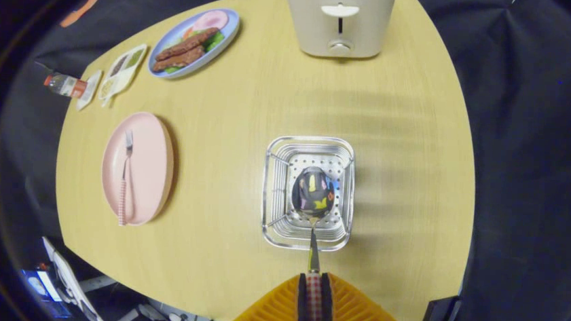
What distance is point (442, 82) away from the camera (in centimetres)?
26.9

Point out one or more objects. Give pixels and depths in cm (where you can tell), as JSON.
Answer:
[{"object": "table", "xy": [263, 96], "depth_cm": 32.0}, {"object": "clutter", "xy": [86, 300]}, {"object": "spoon", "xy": [314, 204]}]

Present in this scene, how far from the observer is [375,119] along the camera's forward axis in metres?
0.278

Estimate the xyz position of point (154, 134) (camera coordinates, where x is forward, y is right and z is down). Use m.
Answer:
(0.339, -0.238, -0.058)

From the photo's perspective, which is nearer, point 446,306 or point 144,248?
point 446,306

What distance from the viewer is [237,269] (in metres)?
0.279

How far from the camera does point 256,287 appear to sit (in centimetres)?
26.8

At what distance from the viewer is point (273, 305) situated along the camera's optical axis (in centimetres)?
8.9

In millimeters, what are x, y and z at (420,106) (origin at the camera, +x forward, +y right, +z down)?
(269, 193, -97)

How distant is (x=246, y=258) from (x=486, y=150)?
773 mm

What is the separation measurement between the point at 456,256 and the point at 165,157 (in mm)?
461

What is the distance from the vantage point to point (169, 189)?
312 mm

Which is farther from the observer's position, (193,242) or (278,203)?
(193,242)

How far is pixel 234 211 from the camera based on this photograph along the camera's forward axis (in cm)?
29.5

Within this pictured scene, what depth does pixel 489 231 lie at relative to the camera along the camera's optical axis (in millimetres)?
384

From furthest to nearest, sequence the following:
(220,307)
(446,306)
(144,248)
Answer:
(144,248) > (220,307) > (446,306)

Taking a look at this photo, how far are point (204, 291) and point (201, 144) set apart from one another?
27.6cm

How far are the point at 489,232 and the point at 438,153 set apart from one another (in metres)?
0.455
